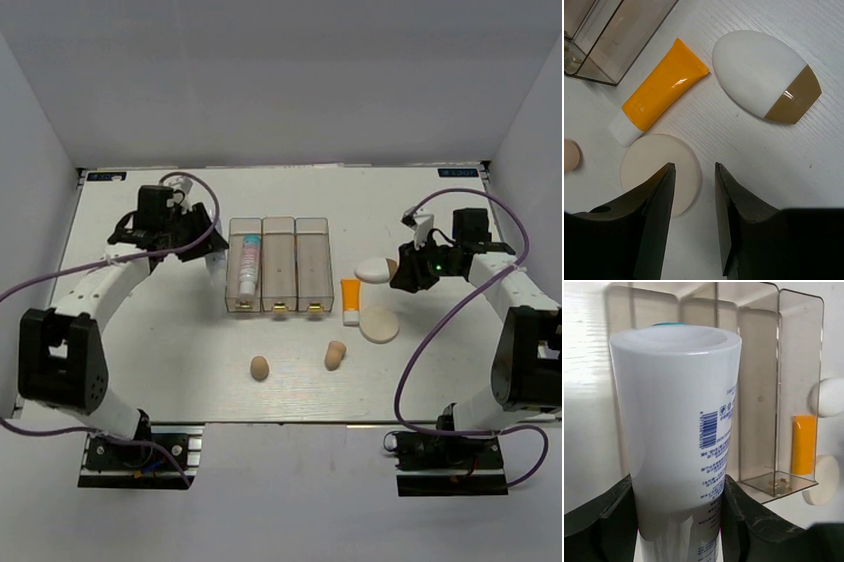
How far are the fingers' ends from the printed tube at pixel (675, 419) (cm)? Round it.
Around 7 cm to the printed tube at pixel (675, 419).
